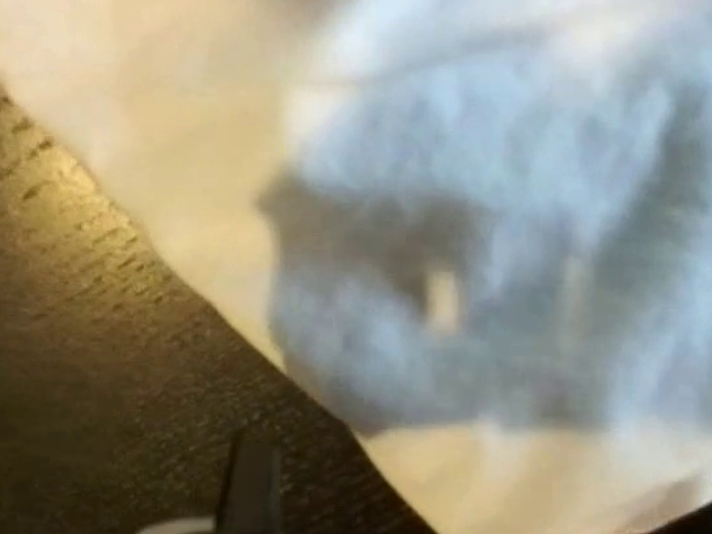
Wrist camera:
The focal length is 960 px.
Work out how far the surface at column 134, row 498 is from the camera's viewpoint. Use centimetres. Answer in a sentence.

The distance between the lens and the surface at column 134, row 498 is 22.1 centimetres.

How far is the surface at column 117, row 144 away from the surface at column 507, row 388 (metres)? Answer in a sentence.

The distance of the surface at column 117, row 144 from the surface at column 507, row 388 is about 0.078 metres.

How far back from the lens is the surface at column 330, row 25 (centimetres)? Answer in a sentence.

In camera coordinates, the surface at column 330, row 25 has a depth of 14.4 centimetres.

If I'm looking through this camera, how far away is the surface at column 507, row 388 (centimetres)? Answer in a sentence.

The distance between the lens and the surface at column 507, row 388 is 15.4 centimetres.

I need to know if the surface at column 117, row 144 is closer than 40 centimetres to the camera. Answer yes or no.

Yes.

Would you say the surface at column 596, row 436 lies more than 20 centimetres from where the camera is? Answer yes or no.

No.

